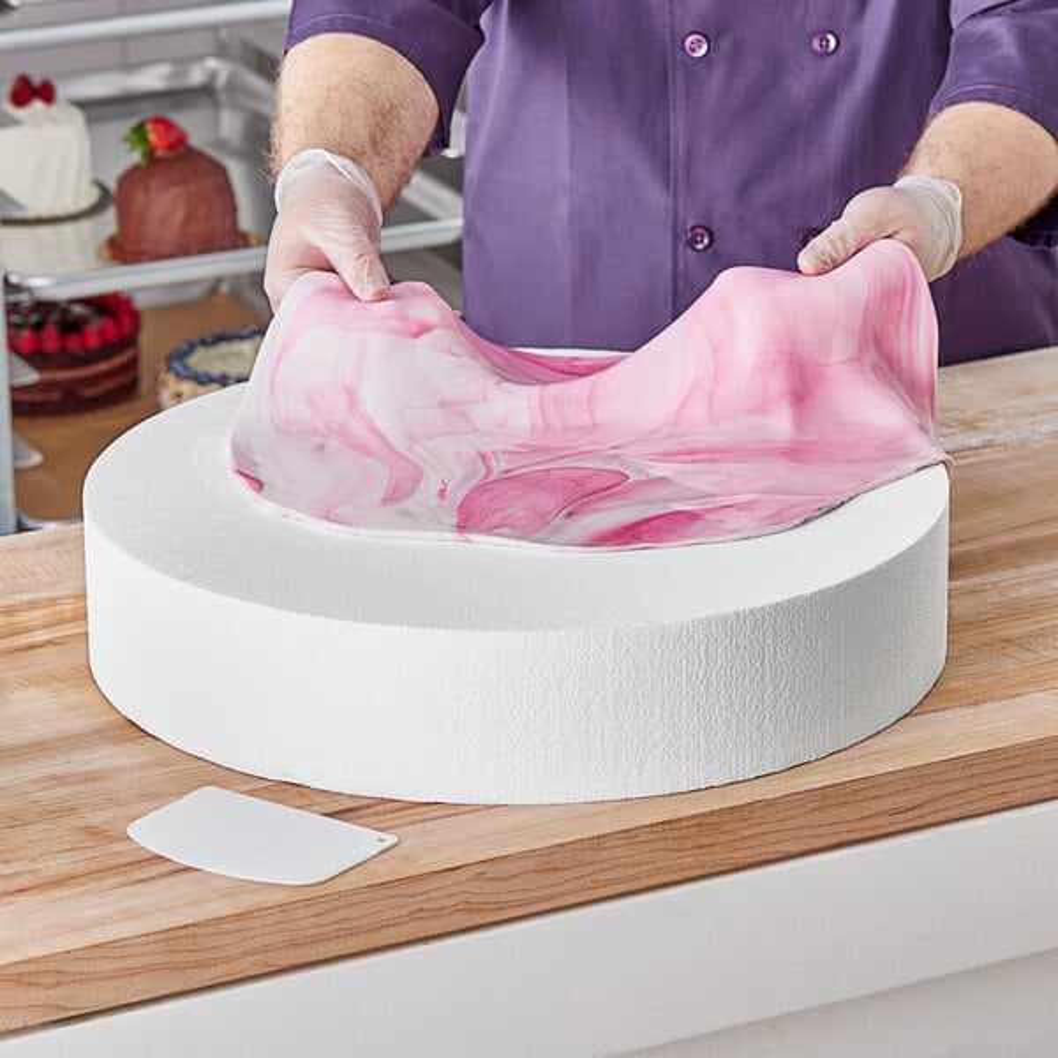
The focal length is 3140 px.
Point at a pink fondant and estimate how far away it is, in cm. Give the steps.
Location: (596, 422)
Opposite edges: (237, 432), (930, 390)
Apparent span = √((930 - 237)² + (432 - 390)²) = 694 px
Real span ≈ 42.5 cm
Depth = focal length · real span / apparent span = 3140 · 42.5 / 694 = 192.3 cm
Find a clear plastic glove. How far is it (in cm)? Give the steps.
Location: (894, 219)
Opposite edges: (801, 251), (961, 210)
Apparent span = √((961 - 801)² + (251 - 210)²) = 165 px
Real span ≈ 10.8 cm
Depth = focal length · real span / apparent span = 3140 · 10.8 / 165 = 205.5 cm
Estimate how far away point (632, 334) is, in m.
2.408
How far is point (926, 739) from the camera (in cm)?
178.8
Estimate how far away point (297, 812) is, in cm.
172.5
